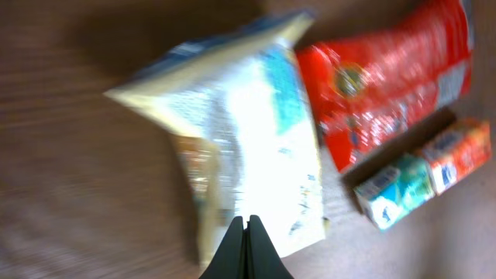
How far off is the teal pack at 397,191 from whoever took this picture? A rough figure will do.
Approximately 25 cm.
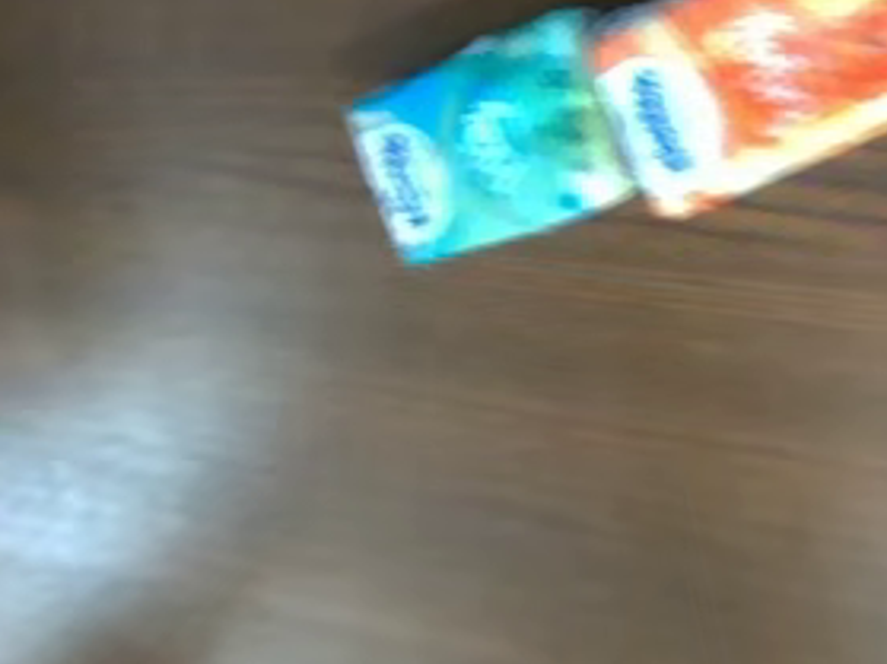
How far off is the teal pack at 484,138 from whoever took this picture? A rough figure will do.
Approximately 29 cm.
